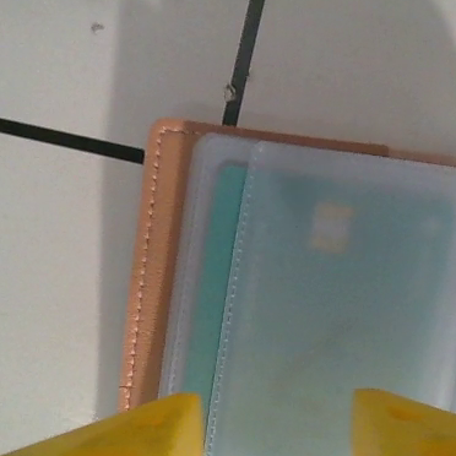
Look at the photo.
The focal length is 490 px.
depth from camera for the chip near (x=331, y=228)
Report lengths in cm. 11.3
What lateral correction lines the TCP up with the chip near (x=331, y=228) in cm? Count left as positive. -1.3
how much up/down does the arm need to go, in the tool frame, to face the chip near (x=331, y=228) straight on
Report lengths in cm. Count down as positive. -2.4
